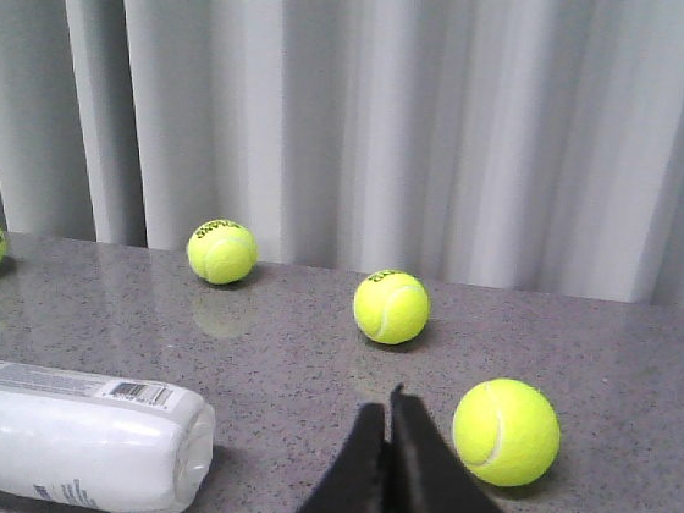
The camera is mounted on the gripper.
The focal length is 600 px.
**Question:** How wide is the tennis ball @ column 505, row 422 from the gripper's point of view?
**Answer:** Roughly 0.066 m.

